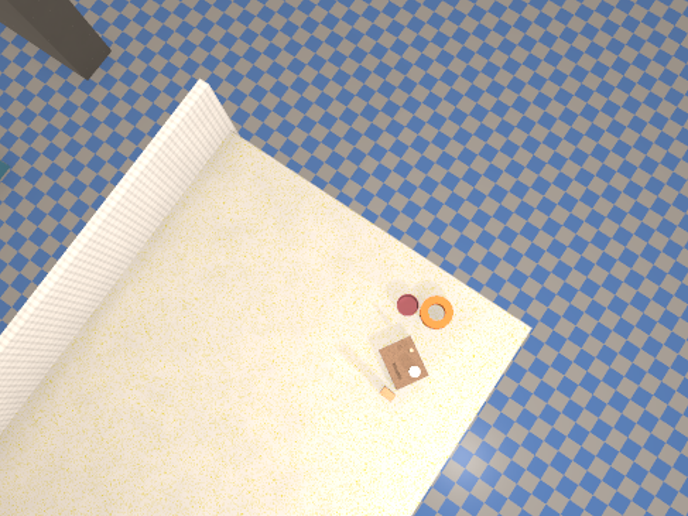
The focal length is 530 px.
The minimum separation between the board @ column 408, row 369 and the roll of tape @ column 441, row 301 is 0.03 m.
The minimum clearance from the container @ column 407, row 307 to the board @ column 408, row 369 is 0.04 m.
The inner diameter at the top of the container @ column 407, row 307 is 0.04 m.
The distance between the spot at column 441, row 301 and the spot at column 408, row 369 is 0.14 m.
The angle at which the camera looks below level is 77°.
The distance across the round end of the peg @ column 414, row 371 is 0.02 m.
